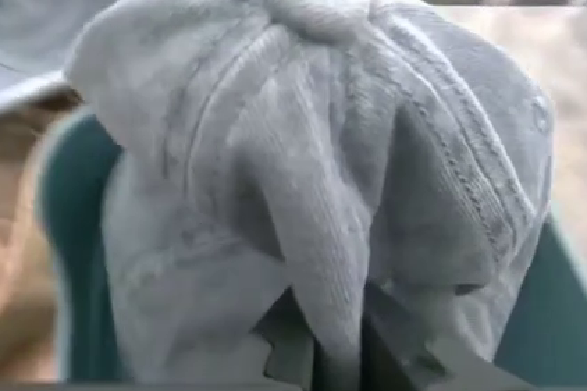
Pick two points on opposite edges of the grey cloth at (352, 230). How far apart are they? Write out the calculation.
Real size: about 12.3 cm
Endpoints: (68, 77), (508, 314)
Size in pixels = sqrt((508 - 68)^2 + (314 - 77)^2) = 500 px
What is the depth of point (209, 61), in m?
0.089
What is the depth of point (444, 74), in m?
0.092
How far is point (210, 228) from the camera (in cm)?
10.7
